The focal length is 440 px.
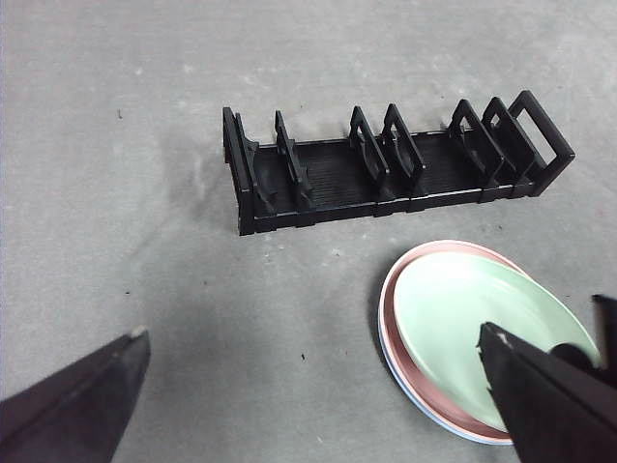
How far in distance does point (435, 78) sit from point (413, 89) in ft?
0.176

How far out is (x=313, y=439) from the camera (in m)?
0.383

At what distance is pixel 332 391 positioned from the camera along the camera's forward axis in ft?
1.338

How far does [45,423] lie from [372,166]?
1.577 feet

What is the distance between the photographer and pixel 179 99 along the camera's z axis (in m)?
0.588

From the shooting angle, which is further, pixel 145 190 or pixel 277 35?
pixel 277 35

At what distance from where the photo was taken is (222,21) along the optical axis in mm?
694

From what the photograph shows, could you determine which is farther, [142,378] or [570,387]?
[142,378]

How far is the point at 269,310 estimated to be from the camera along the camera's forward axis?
0.443 m

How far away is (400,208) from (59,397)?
47.5 centimetres

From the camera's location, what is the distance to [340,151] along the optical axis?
1.865ft

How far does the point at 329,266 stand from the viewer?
48.1 centimetres

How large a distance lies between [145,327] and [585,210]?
0.565m

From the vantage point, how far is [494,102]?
1.882 feet

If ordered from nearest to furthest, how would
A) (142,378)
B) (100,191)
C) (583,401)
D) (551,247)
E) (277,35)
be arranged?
(583,401)
(142,378)
(100,191)
(551,247)
(277,35)

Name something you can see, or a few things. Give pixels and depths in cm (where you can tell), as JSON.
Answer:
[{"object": "grey table", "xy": [144, 242], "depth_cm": 46.4}, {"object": "black plate rack", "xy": [386, 164]}, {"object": "green plate", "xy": [473, 319]}]

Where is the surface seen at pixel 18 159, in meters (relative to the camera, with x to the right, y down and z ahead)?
(-0.323, -0.080, 0.497)

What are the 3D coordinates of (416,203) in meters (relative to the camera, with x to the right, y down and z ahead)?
(0.131, -0.034, 0.530)
